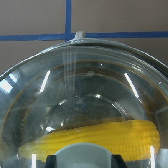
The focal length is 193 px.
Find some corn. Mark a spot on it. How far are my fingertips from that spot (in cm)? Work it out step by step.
Where the fingertips would meet: at (83, 165), depth ≈ 16.0 cm
Corn: at (102, 140), depth ≈ 23.3 cm
Forward = object depth - fingertip depth = 23.3 - 16.0 = 7.3 cm
Right of the fingertips ≈ 2.7 cm
Down from the fingertips ≈ -0.3 cm
Total distance = √(forward² + right² + down²) = √(7.3² + 2.7² + (-0.3)²) = 7.8 cm
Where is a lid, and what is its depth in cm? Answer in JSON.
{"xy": [72, 90], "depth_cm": 27.2}
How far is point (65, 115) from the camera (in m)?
0.289
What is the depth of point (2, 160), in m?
0.234
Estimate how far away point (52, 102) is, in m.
0.275
